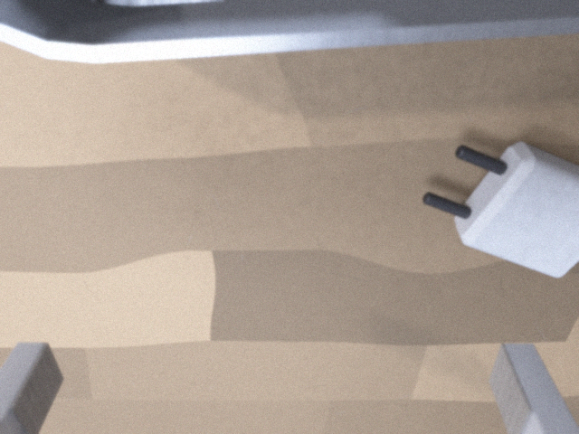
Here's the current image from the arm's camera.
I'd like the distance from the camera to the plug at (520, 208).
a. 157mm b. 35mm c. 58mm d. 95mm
a
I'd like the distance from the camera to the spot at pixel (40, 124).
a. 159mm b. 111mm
a
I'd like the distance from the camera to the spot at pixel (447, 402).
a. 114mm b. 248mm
b
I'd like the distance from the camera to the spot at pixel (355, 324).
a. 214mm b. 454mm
a
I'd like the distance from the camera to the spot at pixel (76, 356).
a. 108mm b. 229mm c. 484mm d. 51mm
b
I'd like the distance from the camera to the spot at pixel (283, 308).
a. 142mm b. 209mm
b
